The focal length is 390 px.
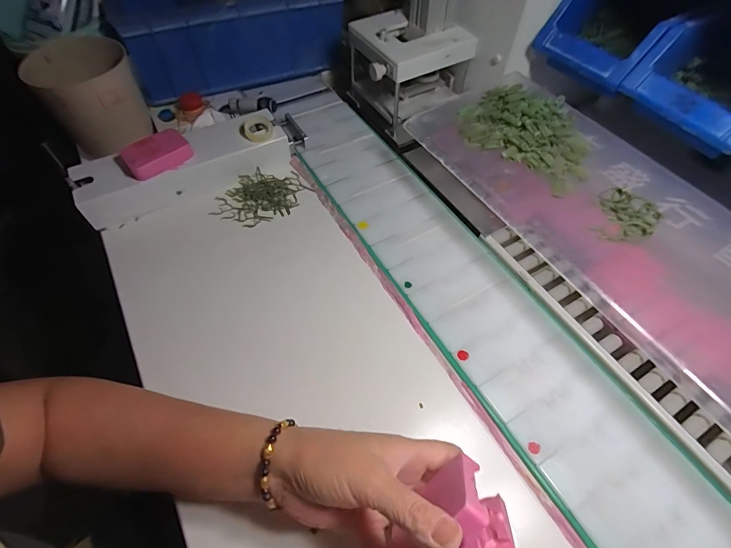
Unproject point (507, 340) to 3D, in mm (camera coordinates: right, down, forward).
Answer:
(141, 66, 387)

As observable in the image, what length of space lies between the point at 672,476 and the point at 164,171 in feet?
1.952

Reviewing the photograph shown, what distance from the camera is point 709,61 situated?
0.423 m

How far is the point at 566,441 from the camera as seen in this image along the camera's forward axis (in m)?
0.334

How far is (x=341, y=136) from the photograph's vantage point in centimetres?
56.5

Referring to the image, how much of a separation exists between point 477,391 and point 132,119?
58.9cm

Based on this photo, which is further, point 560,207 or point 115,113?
point 115,113

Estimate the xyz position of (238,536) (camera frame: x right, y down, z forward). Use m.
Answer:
(-0.098, 0.203, 0.300)

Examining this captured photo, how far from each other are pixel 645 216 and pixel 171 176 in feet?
1.663

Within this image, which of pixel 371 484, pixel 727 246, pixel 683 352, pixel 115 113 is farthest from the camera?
pixel 115 113

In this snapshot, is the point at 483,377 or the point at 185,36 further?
the point at 185,36

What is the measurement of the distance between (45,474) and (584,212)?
1.586ft

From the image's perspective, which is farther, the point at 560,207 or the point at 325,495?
the point at 560,207

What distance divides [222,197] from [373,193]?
197 mm

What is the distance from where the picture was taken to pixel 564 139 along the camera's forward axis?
1.309 ft

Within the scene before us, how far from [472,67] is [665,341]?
1.380ft

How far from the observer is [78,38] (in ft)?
1.665

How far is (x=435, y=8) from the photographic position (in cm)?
51.2

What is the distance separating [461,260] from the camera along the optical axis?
0.441 metres

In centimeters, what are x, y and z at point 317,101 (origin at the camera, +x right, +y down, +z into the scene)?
(-7.7, -27.9, 62.8)

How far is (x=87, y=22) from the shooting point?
571mm

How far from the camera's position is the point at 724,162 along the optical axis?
0.532m

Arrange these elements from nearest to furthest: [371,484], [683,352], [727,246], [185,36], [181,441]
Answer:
1. [371,484]
2. [181,441]
3. [727,246]
4. [683,352]
5. [185,36]
